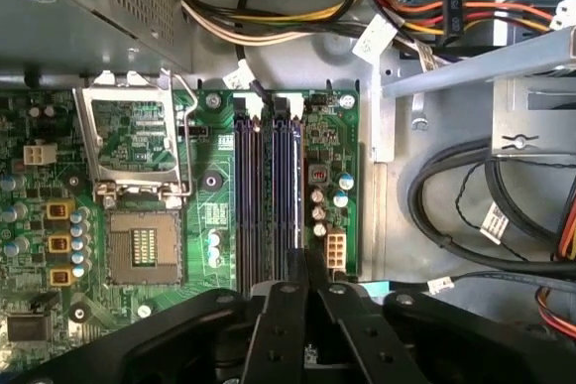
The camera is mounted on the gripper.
Q1. For a 8.5cm opening, is the CPU socket narrow enough? Write 1 for yes and 0 for no.
A1. 1

Q2. Please estimate how far the CPU socket at (142, 248) lies from the white latches at (257, 105).
A2. roughly 10.2cm

Q3. What's the range from the camera to the CPU socket?
A3. roughly 21.7cm

